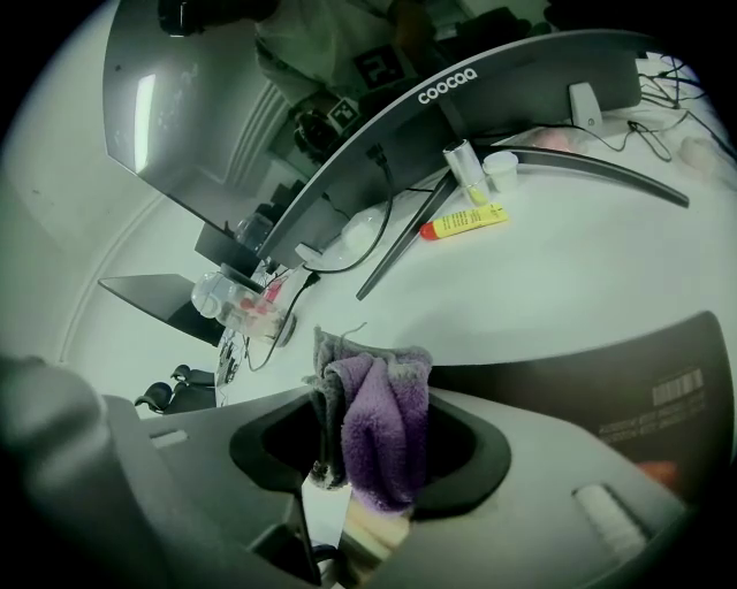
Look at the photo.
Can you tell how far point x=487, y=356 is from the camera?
88 mm.
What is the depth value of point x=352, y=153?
118 mm.
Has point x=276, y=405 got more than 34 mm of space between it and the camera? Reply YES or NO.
YES.
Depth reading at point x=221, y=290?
224 mm.
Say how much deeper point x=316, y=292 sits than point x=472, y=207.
174 mm.
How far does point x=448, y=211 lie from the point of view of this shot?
160 mm.
